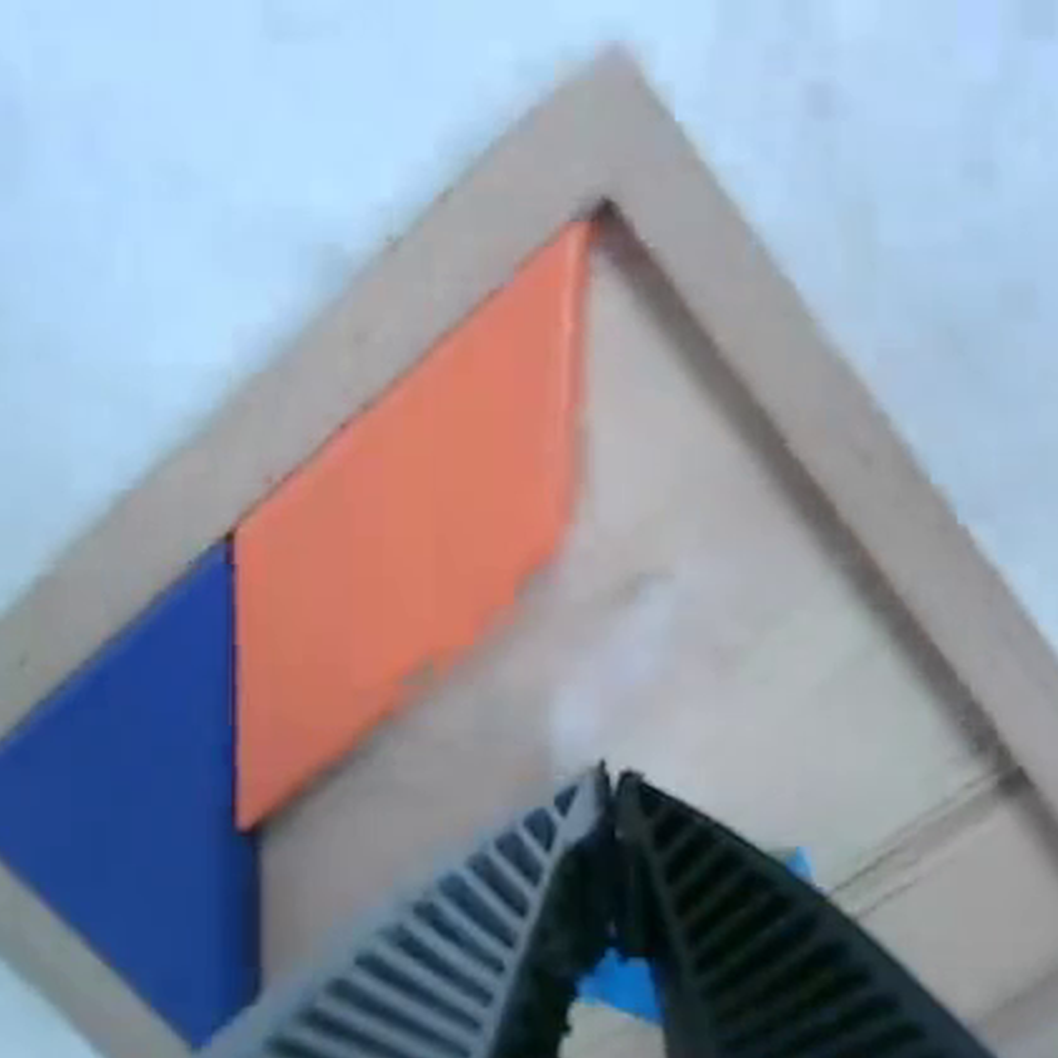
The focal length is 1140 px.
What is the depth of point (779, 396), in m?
0.114
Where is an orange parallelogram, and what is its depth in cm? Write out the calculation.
Pixel: (386, 555)
Endpoints: (335, 438), (497, 617)
Apparent size = √((497 − 335)² + (617 − 438)²) = 241 px
Actual size ≈ 2.4 cm
Depth = focal length × actual size / apparent size = 1140 × 2.4 / 241 = 11.4 cm
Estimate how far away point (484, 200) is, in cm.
10.7
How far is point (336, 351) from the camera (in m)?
0.112
